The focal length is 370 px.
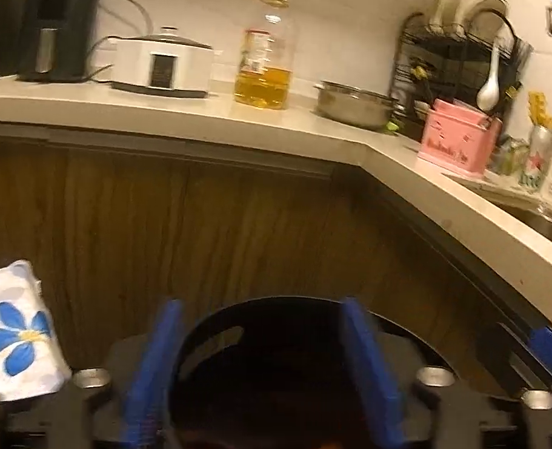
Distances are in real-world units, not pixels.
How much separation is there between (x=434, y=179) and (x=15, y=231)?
32.43 inches

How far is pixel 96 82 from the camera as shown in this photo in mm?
927

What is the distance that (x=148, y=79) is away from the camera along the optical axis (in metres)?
0.82

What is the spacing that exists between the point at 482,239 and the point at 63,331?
2.962 ft

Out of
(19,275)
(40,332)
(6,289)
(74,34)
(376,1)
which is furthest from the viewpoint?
(376,1)

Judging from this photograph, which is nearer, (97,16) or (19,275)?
(19,275)

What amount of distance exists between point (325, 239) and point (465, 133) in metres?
0.39

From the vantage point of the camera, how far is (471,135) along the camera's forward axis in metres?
0.67

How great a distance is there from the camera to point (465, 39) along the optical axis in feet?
2.90

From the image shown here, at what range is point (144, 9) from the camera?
1.00m

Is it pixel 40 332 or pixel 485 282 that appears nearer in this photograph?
pixel 40 332

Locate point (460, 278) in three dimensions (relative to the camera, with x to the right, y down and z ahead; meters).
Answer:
(0.255, 0.075, 0.472)

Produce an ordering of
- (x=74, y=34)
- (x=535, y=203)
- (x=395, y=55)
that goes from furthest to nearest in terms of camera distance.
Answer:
(x=395, y=55) > (x=74, y=34) > (x=535, y=203)

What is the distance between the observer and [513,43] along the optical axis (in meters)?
0.89

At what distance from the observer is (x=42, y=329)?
0.31m

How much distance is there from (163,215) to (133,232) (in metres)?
0.07

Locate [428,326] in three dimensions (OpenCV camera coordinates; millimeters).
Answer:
(232, 155, 520)

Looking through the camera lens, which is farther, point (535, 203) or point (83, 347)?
point (83, 347)

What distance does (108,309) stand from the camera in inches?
31.39

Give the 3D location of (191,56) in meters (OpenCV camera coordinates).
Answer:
(-0.207, -0.415, 0.845)

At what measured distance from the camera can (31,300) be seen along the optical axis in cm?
33.8

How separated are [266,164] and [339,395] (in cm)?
49.1

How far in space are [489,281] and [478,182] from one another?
350 mm
